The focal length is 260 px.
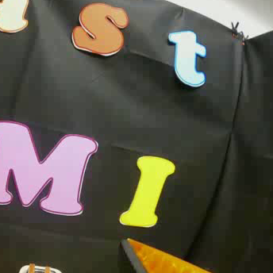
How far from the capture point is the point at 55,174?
0.779 meters

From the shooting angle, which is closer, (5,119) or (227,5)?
(5,119)

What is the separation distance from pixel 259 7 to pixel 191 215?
152.8 centimetres

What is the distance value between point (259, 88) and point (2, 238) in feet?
4.174

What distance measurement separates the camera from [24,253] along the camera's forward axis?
720 millimetres

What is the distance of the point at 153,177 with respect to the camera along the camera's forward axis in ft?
3.042

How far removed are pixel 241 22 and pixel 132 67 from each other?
0.867 meters

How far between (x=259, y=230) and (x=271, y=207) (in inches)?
4.53

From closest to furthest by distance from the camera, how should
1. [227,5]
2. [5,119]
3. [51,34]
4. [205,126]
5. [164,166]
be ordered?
[5,119], [51,34], [164,166], [205,126], [227,5]

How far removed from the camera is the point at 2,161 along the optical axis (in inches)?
28.06

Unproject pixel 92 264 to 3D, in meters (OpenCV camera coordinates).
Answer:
(-0.126, 0.522, 0.814)

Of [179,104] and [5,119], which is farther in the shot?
[179,104]

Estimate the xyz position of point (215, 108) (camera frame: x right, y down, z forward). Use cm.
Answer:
(34.4, -13.4, 107.7)

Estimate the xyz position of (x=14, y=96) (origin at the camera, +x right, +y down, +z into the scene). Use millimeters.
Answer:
(-378, -149, 746)

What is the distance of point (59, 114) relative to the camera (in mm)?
802

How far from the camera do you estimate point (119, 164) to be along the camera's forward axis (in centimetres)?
87.4

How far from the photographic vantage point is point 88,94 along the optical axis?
2.780 feet

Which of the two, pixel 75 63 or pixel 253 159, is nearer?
pixel 75 63

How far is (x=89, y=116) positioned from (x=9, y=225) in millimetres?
485

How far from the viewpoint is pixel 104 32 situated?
896mm

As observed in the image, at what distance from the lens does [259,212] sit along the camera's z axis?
37.92 inches

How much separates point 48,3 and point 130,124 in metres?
0.600

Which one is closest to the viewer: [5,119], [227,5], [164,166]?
[5,119]
